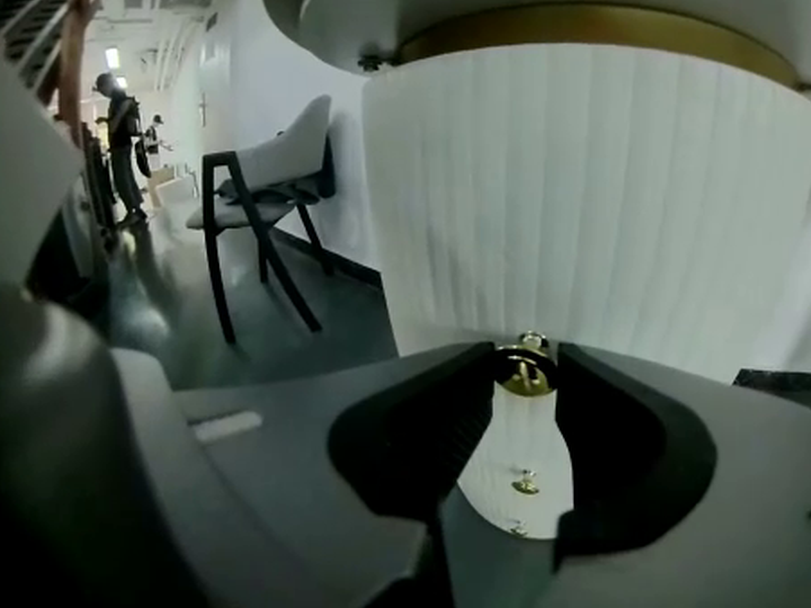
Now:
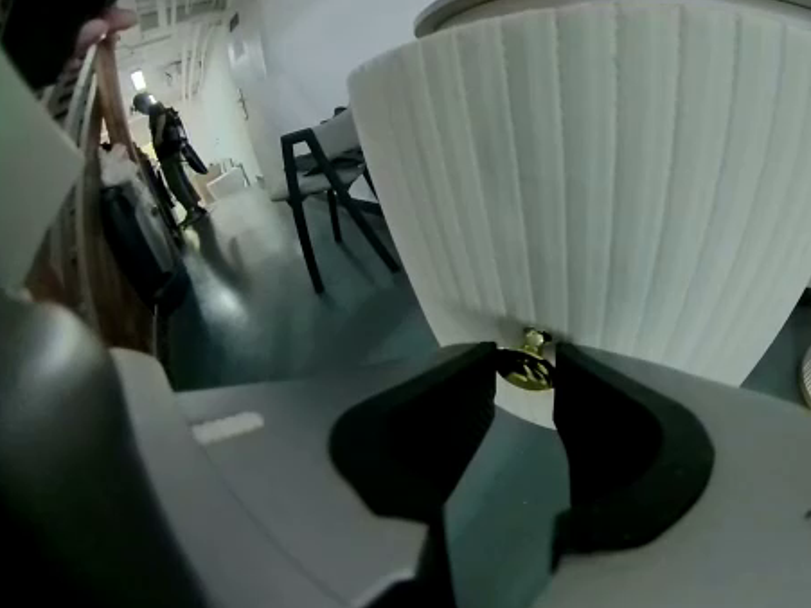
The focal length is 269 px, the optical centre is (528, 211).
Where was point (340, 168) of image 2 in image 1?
[264, 202]
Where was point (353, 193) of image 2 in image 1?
[285, 228]
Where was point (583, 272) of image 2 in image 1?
moved
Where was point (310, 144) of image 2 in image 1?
[231, 170]
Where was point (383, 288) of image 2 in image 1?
[299, 349]
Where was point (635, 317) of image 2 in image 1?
moved
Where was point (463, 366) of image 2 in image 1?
on the gripper
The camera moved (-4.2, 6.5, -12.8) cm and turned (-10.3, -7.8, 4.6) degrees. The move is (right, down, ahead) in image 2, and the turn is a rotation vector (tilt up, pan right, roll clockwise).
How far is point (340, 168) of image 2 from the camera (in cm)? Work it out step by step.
Same point in image 1: (264, 202)
Lens distortion: too large to triangulate
Depth by eye: about 85.7 cm
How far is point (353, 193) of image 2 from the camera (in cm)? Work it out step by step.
Same point in image 1: (285, 228)
Lens distortion: too large to triangulate
Depth by eye: about 150.6 cm
